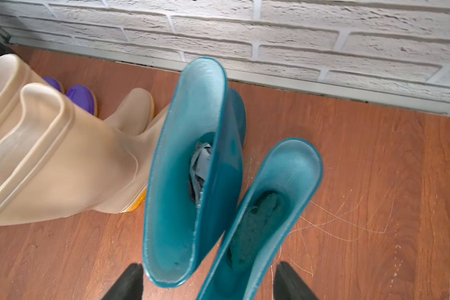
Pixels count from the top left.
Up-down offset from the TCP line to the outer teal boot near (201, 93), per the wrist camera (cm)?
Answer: 3.8 cm up.
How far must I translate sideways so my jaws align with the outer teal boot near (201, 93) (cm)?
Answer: 0.9 cm left.
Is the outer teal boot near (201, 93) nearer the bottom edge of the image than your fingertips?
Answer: No.
